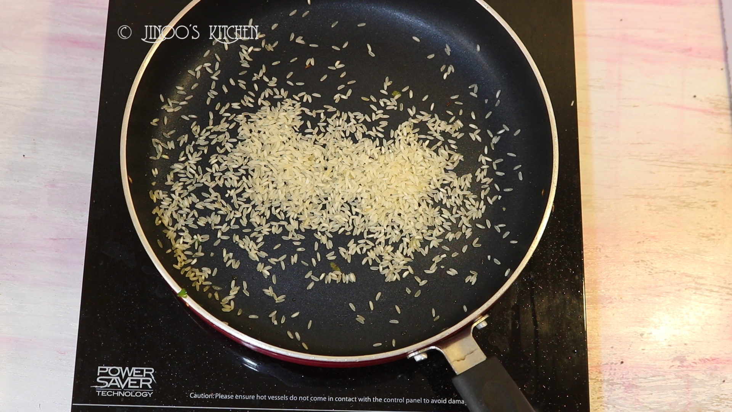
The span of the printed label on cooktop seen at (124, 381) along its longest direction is 3.5 centimetres.
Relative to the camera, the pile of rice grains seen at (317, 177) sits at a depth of 45.4 centimetres.
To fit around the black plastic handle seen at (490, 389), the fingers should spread 2.7 centimetres.
